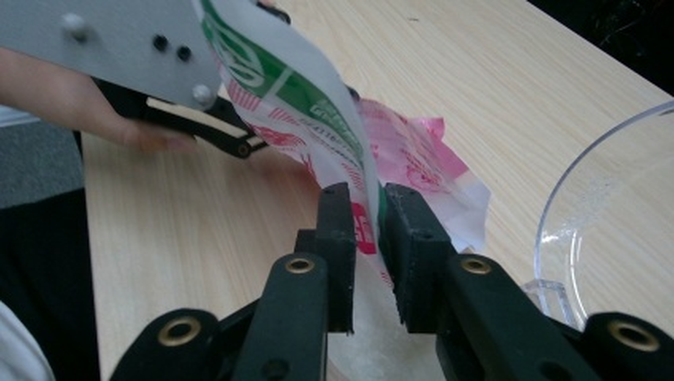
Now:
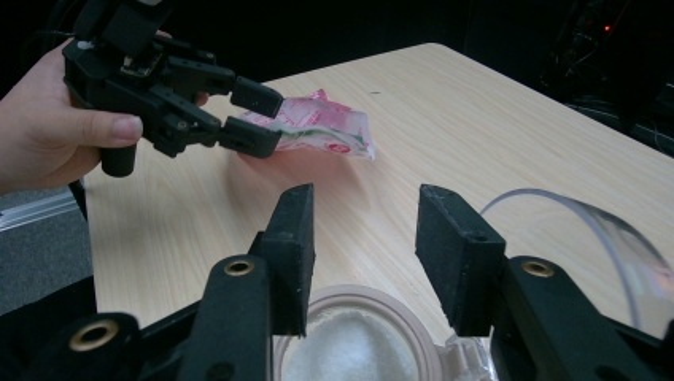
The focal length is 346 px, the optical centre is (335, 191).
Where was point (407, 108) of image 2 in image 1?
[448, 41]
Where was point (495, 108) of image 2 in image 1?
[544, 55]
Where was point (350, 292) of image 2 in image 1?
hidden
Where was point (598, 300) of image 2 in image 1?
[636, 271]
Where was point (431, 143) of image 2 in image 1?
[472, 83]
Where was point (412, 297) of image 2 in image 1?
hidden
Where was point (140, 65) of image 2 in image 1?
out of view
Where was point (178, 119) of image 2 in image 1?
moved
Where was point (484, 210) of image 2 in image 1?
[523, 161]
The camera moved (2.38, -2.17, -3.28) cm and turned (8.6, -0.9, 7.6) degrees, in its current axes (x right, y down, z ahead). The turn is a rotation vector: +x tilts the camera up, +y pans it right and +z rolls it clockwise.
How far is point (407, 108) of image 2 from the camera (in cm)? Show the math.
In image 1: (448, 41)
Lens distortion: small
Without the rotation = (448, 41) rotated by (-8.6, 0.9, -7.6) degrees = (431, 86)
Parallax in x = 431 − 407 = 24 px
Pixels from centre = 431 − 335 = 96 px
Depth = (focal length × move right − pixels from centre × move ahead) ÷ parallax = (346 × 2.38 − 96 × (-3.28)) ÷ 24 = (823.48 − (-314.88)) ÷ 24 = 1138.36 ÷ 24 = 47.4 cm
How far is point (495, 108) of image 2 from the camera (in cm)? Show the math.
In image 1: (544, 55)
Lens distortion: small
Without the rotation = (544, 55) rotated by (-8.6, 0.9, -7.6) degrees = (525, 86)
Parallax in x = 525 − 495 = 30 px
Pixels from centre = 525 − 335 = 190 px
Depth = (focal length × move right − pixels from centre × move ahead) ÷ parallax = (346 × 2.38 − 190 × (-3.28)) ÷ 30 = (823.48 − (-623.2)) ÷ 30 = 1446.68 ÷ 30 = 48.2 cm
